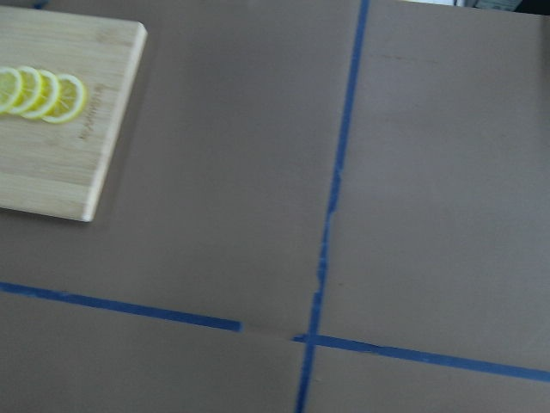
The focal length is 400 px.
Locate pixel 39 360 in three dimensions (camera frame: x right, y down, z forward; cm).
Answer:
(-24.2, 15.8, 40.5)

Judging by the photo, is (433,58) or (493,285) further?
(433,58)

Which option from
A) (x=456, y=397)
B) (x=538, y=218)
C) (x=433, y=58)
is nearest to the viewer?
(x=456, y=397)

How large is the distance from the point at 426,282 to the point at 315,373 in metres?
0.145

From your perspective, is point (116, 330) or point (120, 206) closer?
point (116, 330)

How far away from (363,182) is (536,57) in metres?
0.253

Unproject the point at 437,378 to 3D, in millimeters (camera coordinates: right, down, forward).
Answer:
(158, 169, 388)

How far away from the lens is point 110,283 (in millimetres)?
419

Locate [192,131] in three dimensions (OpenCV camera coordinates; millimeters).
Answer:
(-96, -84, 452)

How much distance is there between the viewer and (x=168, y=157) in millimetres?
447

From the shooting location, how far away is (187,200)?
1.428 ft

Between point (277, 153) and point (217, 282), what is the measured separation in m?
0.154

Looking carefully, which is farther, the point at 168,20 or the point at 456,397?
the point at 168,20

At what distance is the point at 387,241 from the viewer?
418mm

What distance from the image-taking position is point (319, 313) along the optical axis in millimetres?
405

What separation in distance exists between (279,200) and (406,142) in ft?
0.507

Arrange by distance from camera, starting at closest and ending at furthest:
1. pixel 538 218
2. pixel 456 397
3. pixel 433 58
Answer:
1. pixel 456 397
2. pixel 538 218
3. pixel 433 58

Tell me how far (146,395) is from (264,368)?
12.0cm

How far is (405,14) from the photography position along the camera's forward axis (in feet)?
1.560

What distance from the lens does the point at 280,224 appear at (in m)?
0.426

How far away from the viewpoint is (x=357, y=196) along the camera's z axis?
42.9 centimetres

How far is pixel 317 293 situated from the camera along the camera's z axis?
409 millimetres

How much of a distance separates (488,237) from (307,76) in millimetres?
265
